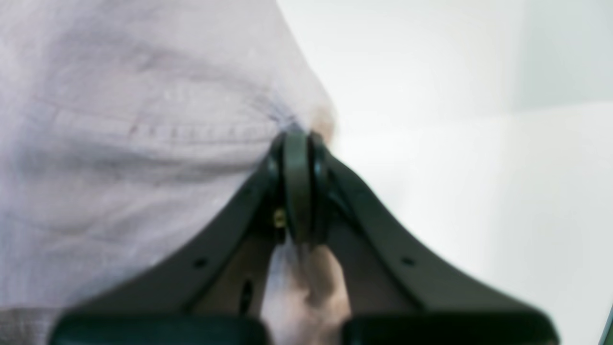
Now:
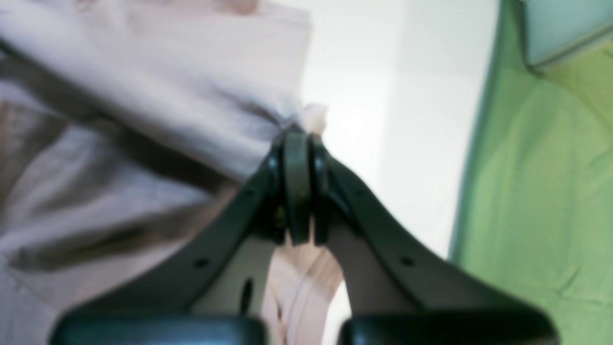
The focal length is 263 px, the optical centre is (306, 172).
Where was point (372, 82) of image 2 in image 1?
[456, 141]
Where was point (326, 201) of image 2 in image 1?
on the gripper
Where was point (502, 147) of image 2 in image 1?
out of view
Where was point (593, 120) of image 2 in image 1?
out of view
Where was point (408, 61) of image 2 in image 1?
[531, 82]
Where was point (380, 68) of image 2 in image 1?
[474, 108]
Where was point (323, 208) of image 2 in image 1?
on the gripper
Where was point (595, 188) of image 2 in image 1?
out of view
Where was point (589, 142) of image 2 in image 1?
out of view
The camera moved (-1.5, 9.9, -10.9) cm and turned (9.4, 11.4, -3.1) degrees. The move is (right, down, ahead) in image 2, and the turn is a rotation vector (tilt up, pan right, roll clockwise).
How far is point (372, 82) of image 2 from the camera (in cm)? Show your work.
Match in image 1: (456, 141)
Lens distortion: small
Without the rotation = (456, 141) rotated by (-9.4, -11.4, 3.1) degrees = (393, 191)
Shift in y = 191 - 82 = 109 px
Pixels from centre = 191 - 172 = 19 px
Depth = (focal length * move down - pixels from centre * move ahead) / shift = (263 * 9.9 - 19 * (-10.9)) / 109 = (2603.7 - (-207.1)) / 109 = 2810.8 / 109 = 25.8 cm
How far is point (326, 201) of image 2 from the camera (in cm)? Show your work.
Match in image 1: it moves with the camera, so can't triangulate
Estimated depth: about 9.3 cm
